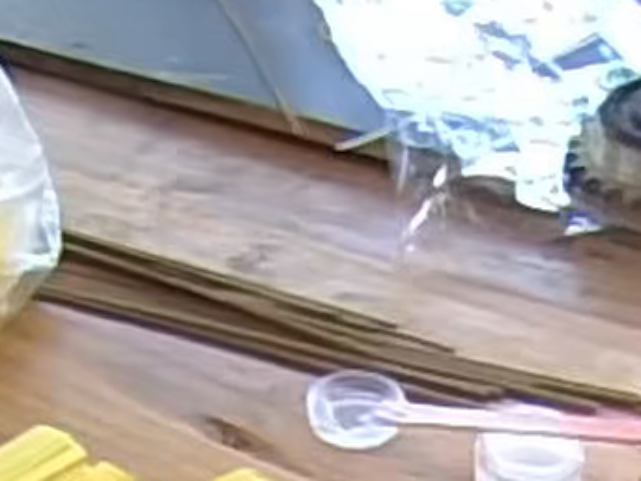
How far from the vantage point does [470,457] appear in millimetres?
517

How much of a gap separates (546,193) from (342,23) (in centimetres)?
19.1

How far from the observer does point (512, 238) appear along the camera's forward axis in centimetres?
63.7

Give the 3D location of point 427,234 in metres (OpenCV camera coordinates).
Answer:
(0.048, -0.003, 0.641)

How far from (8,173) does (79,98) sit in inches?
8.67

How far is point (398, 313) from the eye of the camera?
1.958 ft

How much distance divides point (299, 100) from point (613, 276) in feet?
0.64

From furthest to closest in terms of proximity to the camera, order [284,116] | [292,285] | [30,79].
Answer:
[30,79] → [284,116] → [292,285]

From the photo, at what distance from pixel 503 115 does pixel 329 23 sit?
0.15m

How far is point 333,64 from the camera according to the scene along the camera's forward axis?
75.2 cm

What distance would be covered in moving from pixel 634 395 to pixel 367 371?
10.3cm

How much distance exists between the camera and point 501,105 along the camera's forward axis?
27.19 inches

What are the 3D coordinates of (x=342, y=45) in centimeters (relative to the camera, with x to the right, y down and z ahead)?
(1.2, -10.6, 76.2)

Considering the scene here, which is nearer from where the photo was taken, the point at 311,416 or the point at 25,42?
the point at 311,416

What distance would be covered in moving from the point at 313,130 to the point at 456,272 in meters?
0.12

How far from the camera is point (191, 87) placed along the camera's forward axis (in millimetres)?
754

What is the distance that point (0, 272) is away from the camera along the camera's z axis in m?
0.56

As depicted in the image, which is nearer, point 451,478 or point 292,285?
point 451,478

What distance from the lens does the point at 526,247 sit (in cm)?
63.5

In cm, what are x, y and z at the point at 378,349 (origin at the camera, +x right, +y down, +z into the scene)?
(2.4, 4.5, 57.5)

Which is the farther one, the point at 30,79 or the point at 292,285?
the point at 30,79

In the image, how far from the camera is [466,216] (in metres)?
0.64

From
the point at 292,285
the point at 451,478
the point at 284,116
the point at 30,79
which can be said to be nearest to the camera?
the point at 451,478
